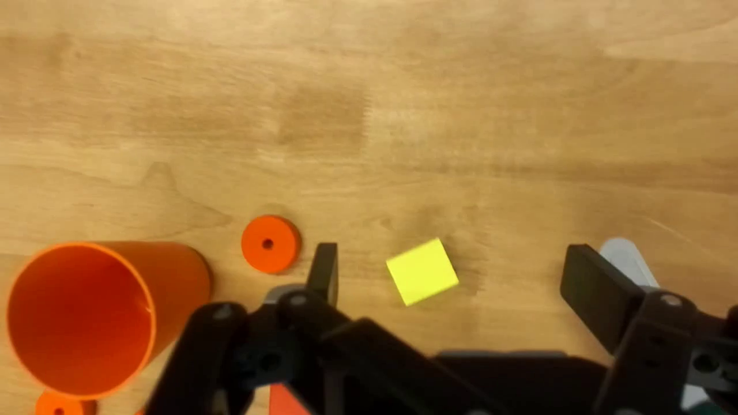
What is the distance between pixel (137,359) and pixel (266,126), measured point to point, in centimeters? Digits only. 15.6
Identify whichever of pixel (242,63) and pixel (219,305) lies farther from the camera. pixel (242,63)
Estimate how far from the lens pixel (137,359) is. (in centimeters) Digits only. 23.2
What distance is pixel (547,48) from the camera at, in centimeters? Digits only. 26.0
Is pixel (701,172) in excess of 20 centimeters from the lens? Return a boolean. true
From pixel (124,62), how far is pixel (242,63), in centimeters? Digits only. 8.1
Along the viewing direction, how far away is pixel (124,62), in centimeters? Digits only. 28.2
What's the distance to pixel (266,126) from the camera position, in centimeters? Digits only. 27.6
